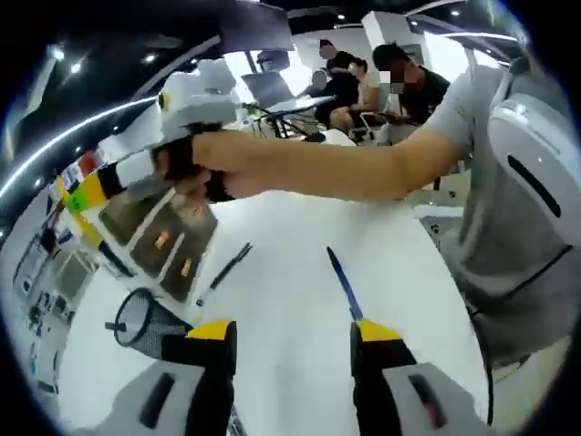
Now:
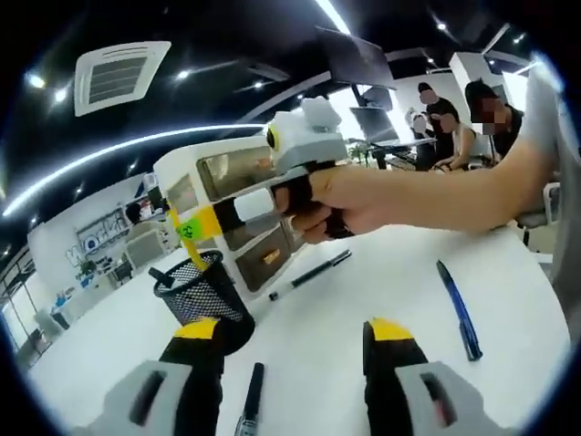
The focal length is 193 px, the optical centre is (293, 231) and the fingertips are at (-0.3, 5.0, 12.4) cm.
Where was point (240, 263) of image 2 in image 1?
[163, 283]
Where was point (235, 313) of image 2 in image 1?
[178, 327]
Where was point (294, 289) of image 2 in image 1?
[213, 291]
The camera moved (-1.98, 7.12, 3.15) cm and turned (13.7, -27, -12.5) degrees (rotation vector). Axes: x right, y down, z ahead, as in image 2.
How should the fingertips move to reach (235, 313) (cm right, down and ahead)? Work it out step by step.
Same point in image 1: (178, 327)
Lens distortion: too large to triangulate
Depth by eye ≈ 18.8 cm
Right of the camera ≈ -6.2 cm
Down from the camera ≈ 8.8 cm
From the fingertips = (right, down, depth) − fingertips = (-6.2, 8.8, 18.8) − (-0.3, 5.0, 12.4) = (-5.9, 3.8, 6.4) cm
If I closed now, would that point be between the fingertips? no
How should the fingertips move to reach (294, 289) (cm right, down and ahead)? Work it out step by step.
Same point in image 1: (213, 291)
Lens distortion: small
With the camera's turn undone = (213, 291) rotated by (-13.7, 27, 12.5) degrees = (289, 329)
Parallax in y = 329 − 289 = 40 px
Pixels from centre = 329 − 231 = 98 px
Depth = (focal length × move down − pixels from centre × move ahead) / parallax = (193 × 7.12 − 98 × 3.15) / 40 = (1374.16 − 308.7) / 40 = 1065.46 / 40 = 26.6 cm
Right of the camera ≈ 0.0 cm
Down from the camera ≈ 8.2 cm
From the fingertips = (right, down, depth) − fingertips = (0.0, 8.2, 26.6) − (-0.3, 5.0, 12.4) = (0.3, 3.2, 14.2) cm
If I closed now, would that point be between the fingertips? no
